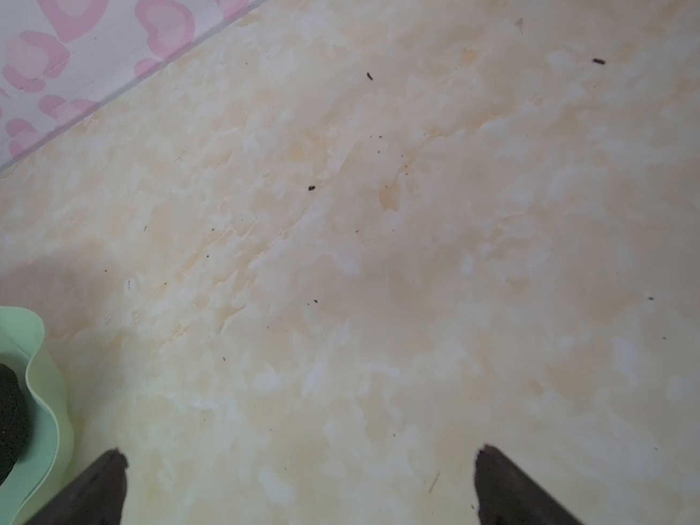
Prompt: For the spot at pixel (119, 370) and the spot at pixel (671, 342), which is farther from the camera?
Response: the spot at pixel (119, 370)

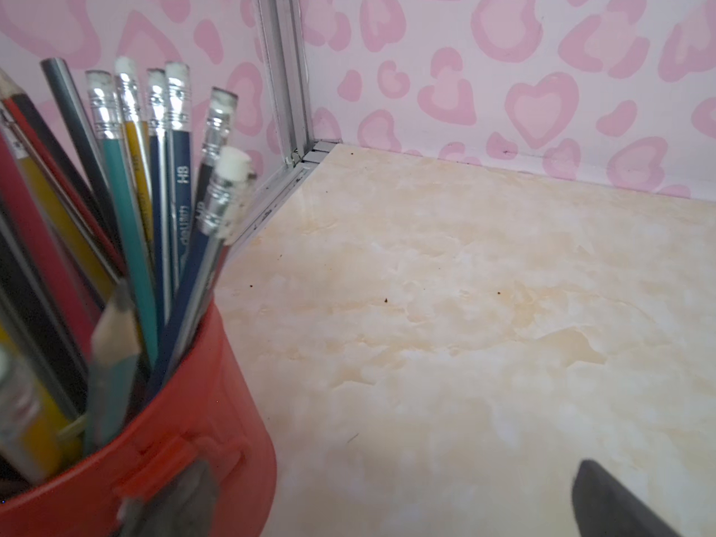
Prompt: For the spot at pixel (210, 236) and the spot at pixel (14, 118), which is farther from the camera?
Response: the spot at pixel (14, 118)

